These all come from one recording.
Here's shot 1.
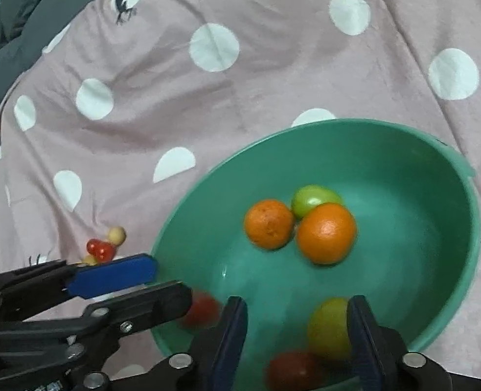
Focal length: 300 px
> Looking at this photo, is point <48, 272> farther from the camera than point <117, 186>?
no
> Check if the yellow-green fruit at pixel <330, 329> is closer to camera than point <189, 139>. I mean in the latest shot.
yes
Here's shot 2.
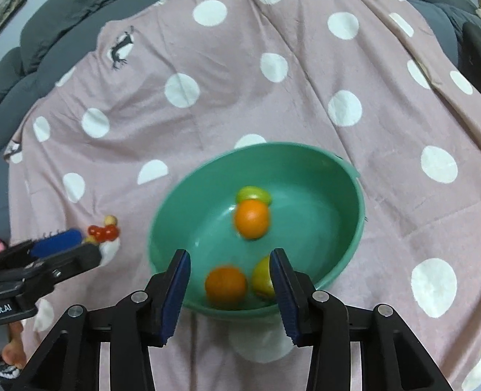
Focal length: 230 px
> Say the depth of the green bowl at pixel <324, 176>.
0.236 metres
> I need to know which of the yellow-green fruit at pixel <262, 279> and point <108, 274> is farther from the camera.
point <108, 274>
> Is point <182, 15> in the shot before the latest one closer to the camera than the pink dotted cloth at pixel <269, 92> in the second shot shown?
yes
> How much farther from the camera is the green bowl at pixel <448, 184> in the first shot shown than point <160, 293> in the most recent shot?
0.070 metres
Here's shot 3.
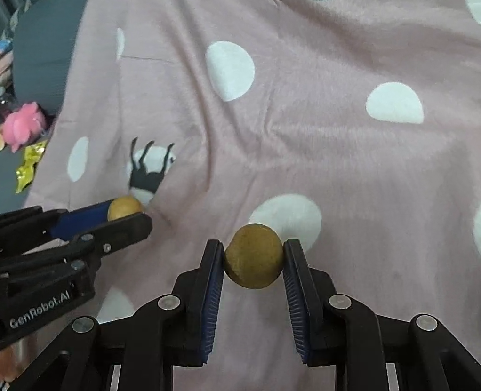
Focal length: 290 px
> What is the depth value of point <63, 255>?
0.120 metres
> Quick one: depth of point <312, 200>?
0.269 metres
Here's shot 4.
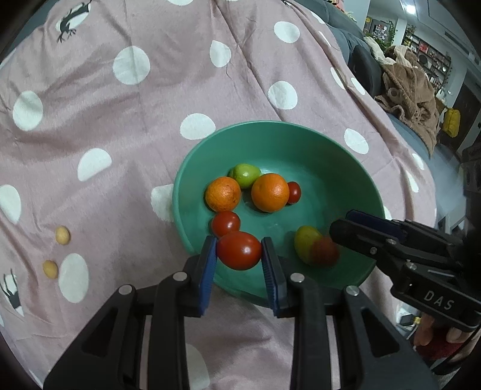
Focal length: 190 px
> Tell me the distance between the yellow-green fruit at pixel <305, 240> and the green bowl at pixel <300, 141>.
0.128 metres
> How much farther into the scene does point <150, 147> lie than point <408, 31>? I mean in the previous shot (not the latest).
0.093 metres
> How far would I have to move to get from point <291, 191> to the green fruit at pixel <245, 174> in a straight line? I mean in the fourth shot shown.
0.061 metres
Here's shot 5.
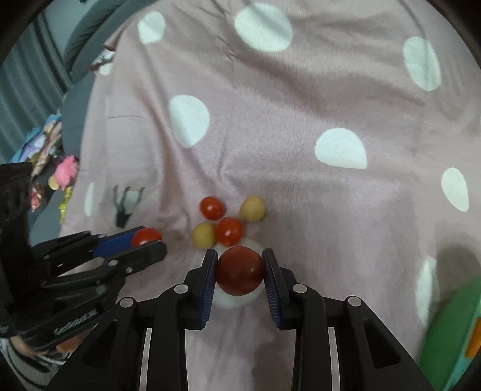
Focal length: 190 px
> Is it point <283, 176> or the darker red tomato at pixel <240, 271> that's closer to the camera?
the darker red tomato at pixel <240, 271>
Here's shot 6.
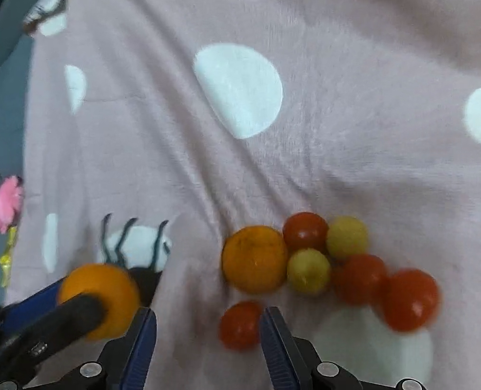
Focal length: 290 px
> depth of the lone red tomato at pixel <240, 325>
0.148 metres
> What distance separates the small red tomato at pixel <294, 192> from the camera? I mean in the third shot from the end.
0.224 metres
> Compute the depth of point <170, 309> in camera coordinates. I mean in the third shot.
0.077 metres
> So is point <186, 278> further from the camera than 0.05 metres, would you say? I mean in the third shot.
yes
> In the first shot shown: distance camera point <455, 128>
0.265 metres
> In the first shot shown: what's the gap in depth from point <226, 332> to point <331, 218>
0.110 metres
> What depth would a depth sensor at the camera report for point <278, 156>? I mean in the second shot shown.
0.270 metres
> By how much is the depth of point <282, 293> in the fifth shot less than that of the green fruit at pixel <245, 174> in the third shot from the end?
0.148 metres
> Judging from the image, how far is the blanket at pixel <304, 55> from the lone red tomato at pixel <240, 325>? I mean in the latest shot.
0.177 metres
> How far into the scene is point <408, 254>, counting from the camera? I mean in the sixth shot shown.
0.145 metres
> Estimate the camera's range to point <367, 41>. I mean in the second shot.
0.303 metres
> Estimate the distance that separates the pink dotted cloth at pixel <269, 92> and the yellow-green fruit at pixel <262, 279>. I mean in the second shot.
0.376 metres
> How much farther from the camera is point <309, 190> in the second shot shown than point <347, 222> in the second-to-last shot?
0.114 metres
